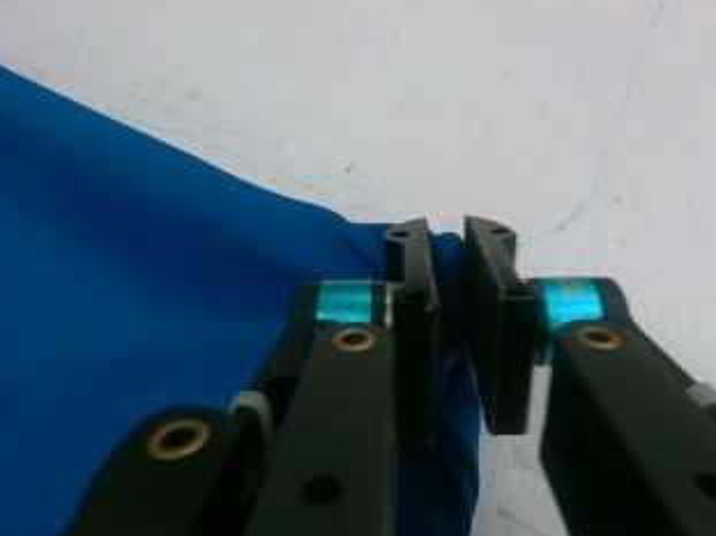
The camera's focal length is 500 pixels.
* **nearer of the spot at column 169, row 210 and the spot at column 701, row 56:** the spot at column 169, row 210
* **point-to-point distance the spot at column 620, row 49–the spot at column 169, row 210:** 17.8 centimeters
* **the spot at column 581, row 270 or the spot at column 265, row 56 in front:** the spot at column 581, row 270
* **measured depth of the spot at column 620, row 49:** 19.0 centimeters
* **the spot at column 507, row 318 camera distance:** 8.1 centimeters
* **estimated depth of the spot at column 113, row 387:** 11.8 centimeters
